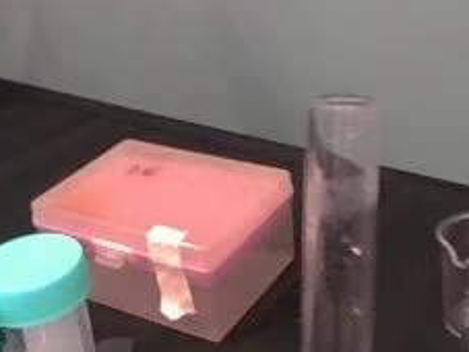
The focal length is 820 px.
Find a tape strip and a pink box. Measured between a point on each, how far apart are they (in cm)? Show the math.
Tape strip: at (176, 274), depth ≈ 39.3 cm
Pink box: at (131, 195), depth ≈ 43.5 cm
Offset across the image ≈ 4.2 cm
Depth offset = 43.5 - 39.3 = 4.2 cm
Straight-line distance = √(offset across the image² + depth offset²) = √(4.2² + 4.2²) = 5.9 cm
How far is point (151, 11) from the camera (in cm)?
103.0
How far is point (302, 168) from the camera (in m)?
0.557
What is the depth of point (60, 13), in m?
1.140
